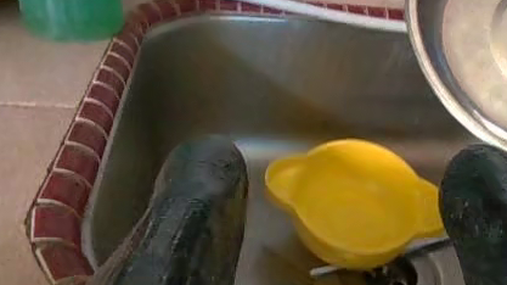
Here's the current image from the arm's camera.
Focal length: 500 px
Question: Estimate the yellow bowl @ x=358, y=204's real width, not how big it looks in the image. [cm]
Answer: 10.9 cm

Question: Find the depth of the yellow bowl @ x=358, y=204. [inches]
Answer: 15.7 in

